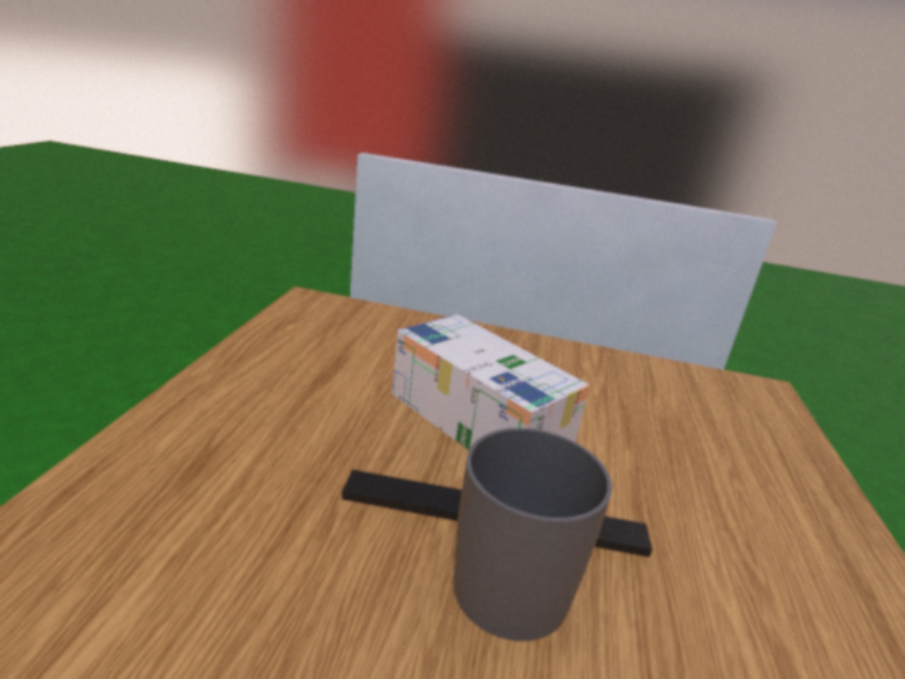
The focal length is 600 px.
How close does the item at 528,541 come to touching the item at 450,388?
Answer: 5 centimeters.
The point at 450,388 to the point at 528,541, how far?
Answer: 18 centimeters.
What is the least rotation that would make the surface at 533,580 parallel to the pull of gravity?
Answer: 2°.
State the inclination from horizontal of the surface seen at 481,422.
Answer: 90°.
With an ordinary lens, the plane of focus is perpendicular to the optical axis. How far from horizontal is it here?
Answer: 65°.
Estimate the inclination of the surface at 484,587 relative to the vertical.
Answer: 4°.
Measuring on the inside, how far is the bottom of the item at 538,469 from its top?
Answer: 7 centimeters.
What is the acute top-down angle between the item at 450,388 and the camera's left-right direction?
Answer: 47°.
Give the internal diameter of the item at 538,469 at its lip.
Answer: 6 centimeters.
